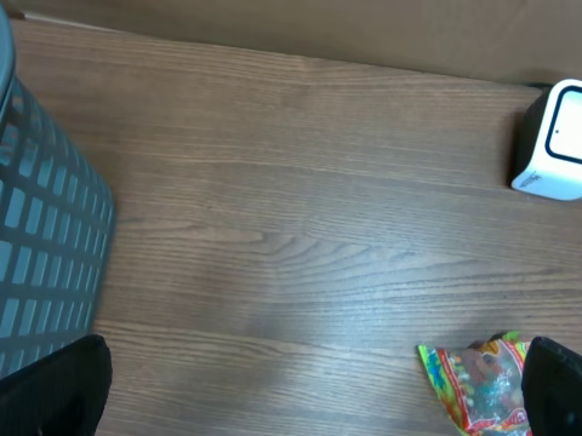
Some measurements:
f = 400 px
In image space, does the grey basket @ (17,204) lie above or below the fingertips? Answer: above
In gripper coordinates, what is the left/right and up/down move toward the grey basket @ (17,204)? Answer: 20.7 cm left, 3.9 cm down
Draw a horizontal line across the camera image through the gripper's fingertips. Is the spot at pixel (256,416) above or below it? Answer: below
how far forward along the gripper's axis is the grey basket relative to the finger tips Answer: 18.0 cm
